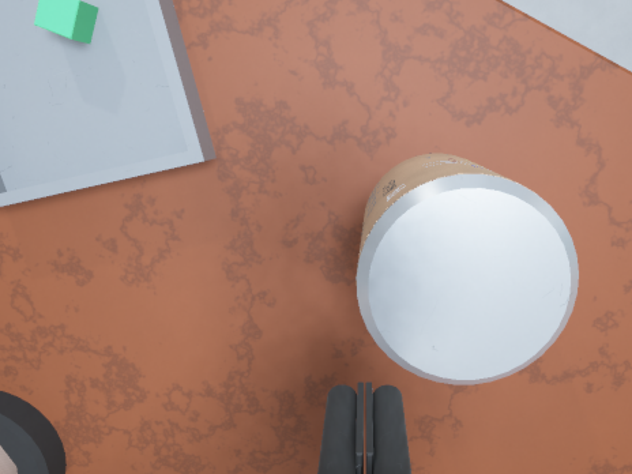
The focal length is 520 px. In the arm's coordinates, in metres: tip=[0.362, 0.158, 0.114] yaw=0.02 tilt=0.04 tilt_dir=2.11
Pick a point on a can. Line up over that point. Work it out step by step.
Can: at (462, 271)
Where the gripper would land: (370, 279)
Error right in the picture ≈ 0.031 m
Error up in the picture ≈ 0.037 m
Picture right, in the arm's axes = (cos(yaw), sin(yaw)) = (cos(0.02), sin(0.02)) = (1.000, 0.020)
Picture up, in the arm's axes = (-sin(yaw), cos(yaw)) = (-0.020, 1.000)
Move = error right × picture right + error up × picture up = 0.031 × (1.000, 0.020) + 0.037 × (-0.020, 1.000) = (0.030, 0.038) m
Goal = tip + move = (0.362, 0.158) + (0.030, 0.038) = (0.392, 0.196) m
Length of the move = √(0.030² + 0.038²) = 0.048 m
Lined up to begin with (within 0.02 m)? 0.048 ≥ 0.02, so no
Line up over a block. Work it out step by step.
Block: at (66, 15)
Where the gripper would land: (370, 279)
Error right in the picture ≈ -0.139 m
Error up in the picture ≈ 0.131 m
Picture right, in the arm's axes = (cos(yaw), sin(yaw)) = (cos(0.02), sin(0.02)) = (1.000, 0.020)
Picture up, in the arm's axes = (-sin(yaw), cos(yaw)) = (-0.020, 1.000)
Move = error right × picture right + error up × picture up = -0.139 × (1.000, 0.020) + 0.131 × (-0.020, 1.000) = (-0.142, 0.128) m
Goal = tip + move = (0.362, 0.158) + (-0.142, 0.128) = (0.220, 0.286) m
Length of the move = √((-0.142)² + 0.128²) = 0.191 m
Lined up to begin with (within 0.02 m)? 0.191 ≥ 0.02, so no
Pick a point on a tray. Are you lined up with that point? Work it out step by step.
Tray: at (48, 82)
Where the gripper would land: (370, 279)
Error right in the picture ≈ -0.163 m
Error up in the picture ≈ 0.103 m
Picture right, in the arm's axes = (cos(yaw), sin(yaw)) = (cos(0.02), sin(0.02)) = (1.000, 0.020)
Picture up, in the arm's axes = (-sin(yaw), cos(yaw)) = (-0.020, 1.000)
Move = error right × picture right + error up × picture up = -0.163 × (1.000, 0.020) + 0.103 × (-0.020, 1.000) = (-0.165, 0.100) m
Goal = tip + move = (0.362, 0.158) + (-0.165, 0.100) = (0.197, 0.258) m
Length of the move = √((-0.165)² + 0.100²) = 0.193 m
Lined up (within 0.02 m)? 0.193 ≥ 0.02, so no
